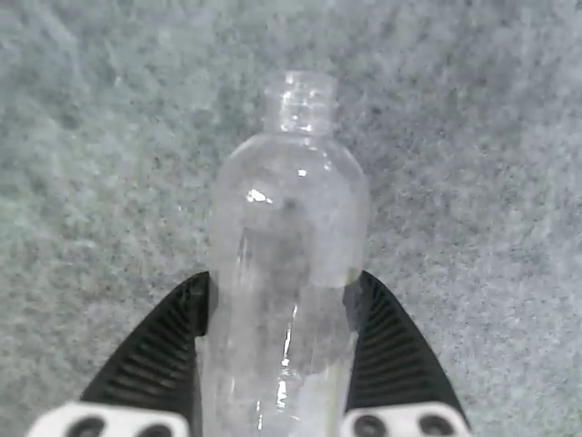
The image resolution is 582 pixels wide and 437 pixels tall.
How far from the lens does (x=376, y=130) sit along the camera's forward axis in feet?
0.44

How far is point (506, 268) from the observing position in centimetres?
15.7

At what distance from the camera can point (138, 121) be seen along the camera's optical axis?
0.12 m

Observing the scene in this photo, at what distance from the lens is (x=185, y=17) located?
11.8 cm

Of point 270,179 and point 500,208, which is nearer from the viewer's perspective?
point 270,179

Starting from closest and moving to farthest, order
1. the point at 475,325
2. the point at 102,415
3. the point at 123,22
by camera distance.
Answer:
the point at 102,415 → the point at 123,22 → the point at 475,325

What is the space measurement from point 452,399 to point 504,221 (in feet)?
0.29

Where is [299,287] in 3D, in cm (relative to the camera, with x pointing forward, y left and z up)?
(13.7, 0.0, -2.3)

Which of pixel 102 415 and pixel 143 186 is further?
pixel 143 186

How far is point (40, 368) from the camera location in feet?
0.46

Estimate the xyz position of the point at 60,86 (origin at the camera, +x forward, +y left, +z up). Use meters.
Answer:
(0.118, 0.069, 0.038)

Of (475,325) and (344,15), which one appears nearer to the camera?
(344,15)

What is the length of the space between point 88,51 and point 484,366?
0.595ft

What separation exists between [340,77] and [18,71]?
9.3cm

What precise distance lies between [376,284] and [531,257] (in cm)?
7.5

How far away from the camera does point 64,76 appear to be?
0.12 metres

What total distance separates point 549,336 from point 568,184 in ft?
0.21

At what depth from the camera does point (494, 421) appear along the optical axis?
0.587ft

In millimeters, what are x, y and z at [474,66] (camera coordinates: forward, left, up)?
(133, -57, 50)

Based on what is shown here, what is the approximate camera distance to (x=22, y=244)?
0.13 metres

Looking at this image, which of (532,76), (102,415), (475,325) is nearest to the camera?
(102,415)

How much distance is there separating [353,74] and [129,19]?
6.7 centimetres

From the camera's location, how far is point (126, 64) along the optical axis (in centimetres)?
11.9
